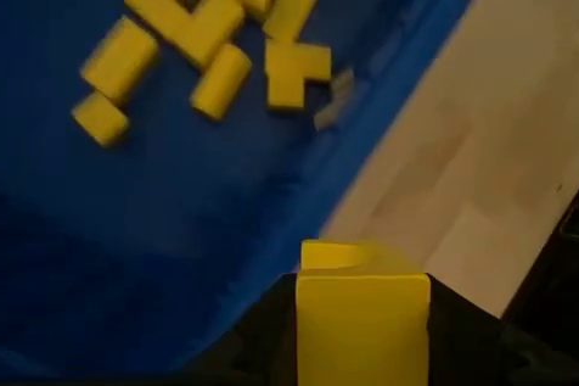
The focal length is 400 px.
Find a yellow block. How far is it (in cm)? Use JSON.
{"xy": [219, 84], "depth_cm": 33.9}
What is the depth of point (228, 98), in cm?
34.7
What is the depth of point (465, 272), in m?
0.441
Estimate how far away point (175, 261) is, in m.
0.366
